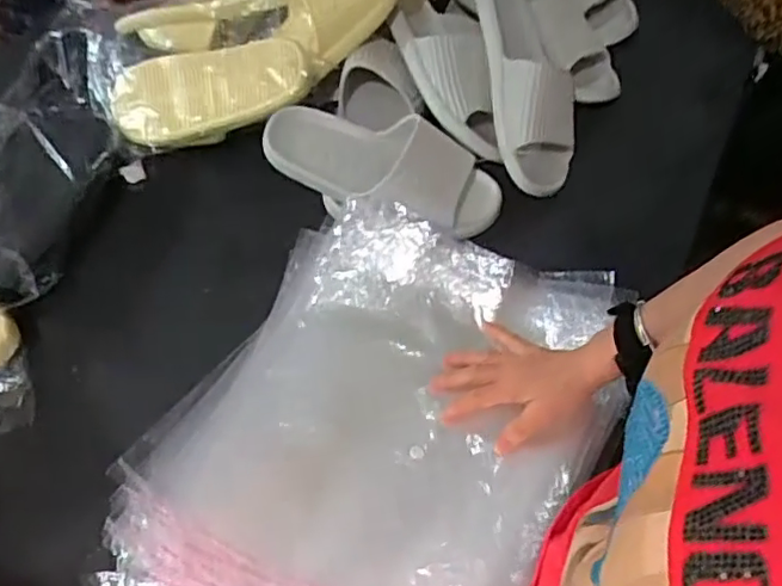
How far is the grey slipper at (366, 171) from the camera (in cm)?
75.0
